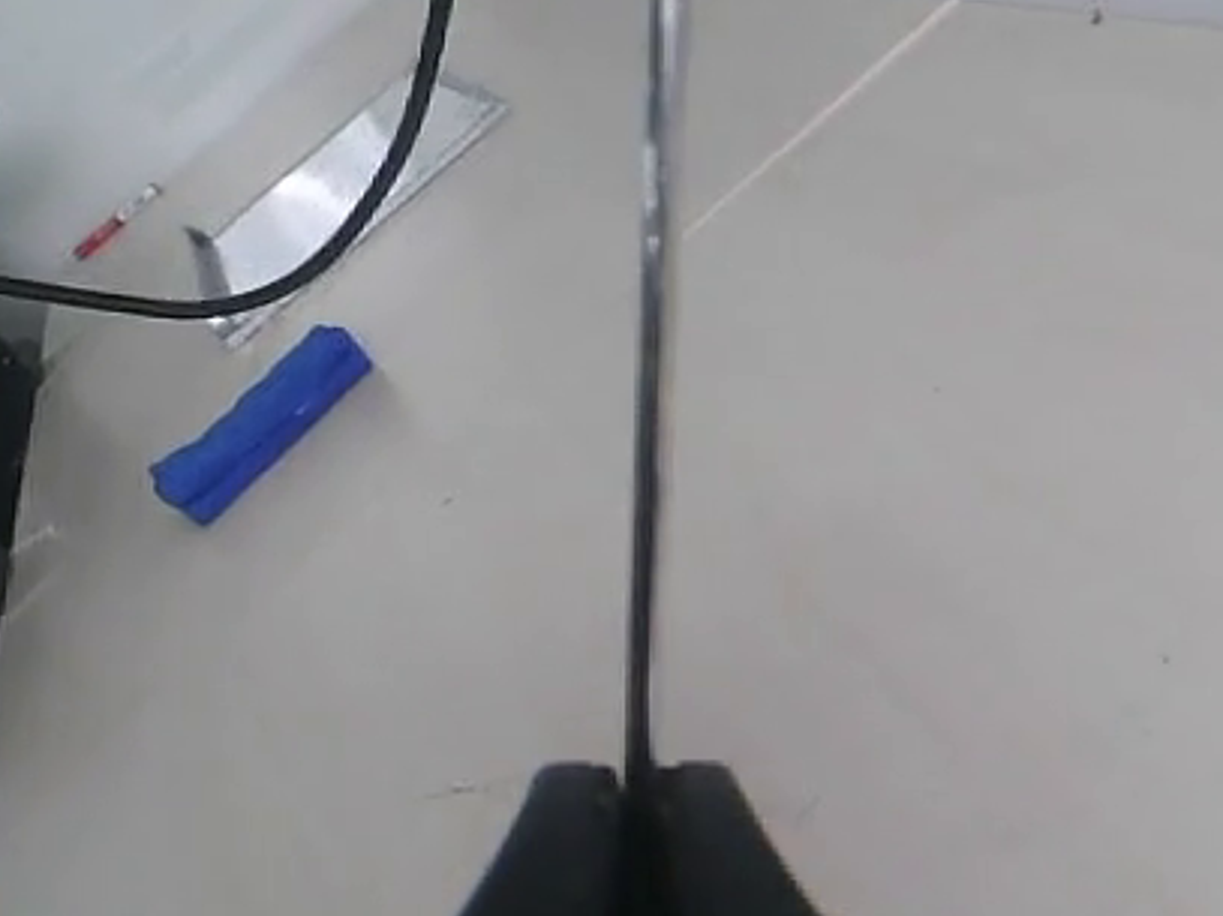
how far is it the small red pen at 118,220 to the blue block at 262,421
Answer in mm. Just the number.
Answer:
1130
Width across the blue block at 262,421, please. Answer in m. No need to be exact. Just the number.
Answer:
0.05
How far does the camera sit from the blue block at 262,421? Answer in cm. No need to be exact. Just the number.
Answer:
89
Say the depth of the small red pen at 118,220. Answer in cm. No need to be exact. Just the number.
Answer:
190
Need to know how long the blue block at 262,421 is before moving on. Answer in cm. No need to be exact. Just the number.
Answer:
15
